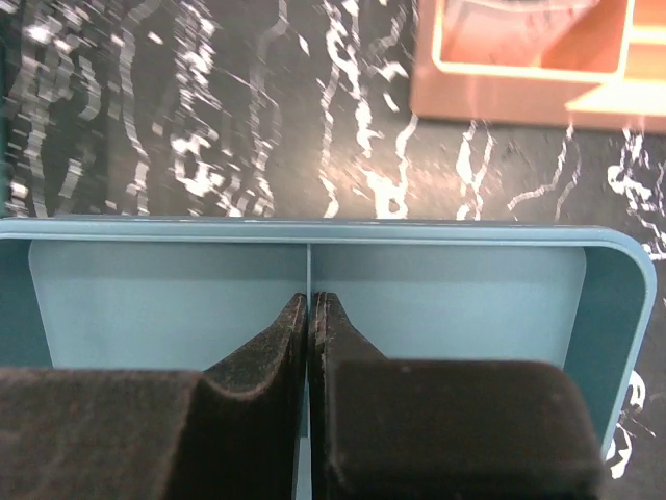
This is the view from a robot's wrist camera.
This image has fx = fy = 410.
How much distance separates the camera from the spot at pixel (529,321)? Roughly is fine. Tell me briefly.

Maybe 16 cm.

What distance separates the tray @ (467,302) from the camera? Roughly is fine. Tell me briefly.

The camera is 16 cm from the tray @ (467,302).

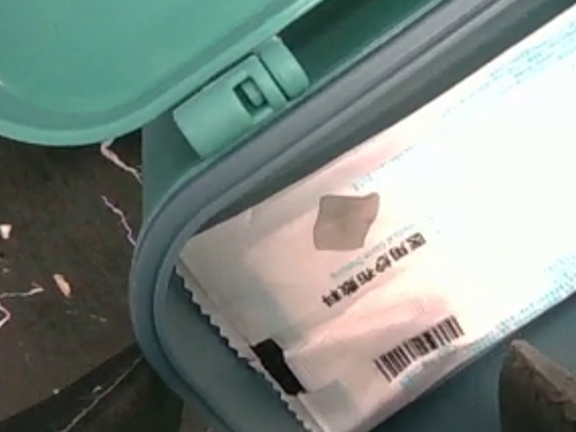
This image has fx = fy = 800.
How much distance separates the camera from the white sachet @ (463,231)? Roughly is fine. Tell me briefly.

Maybe 15 cm.

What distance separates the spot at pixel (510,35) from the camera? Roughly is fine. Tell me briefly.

The camera is 13 cm from the spot at pixel (510,35).

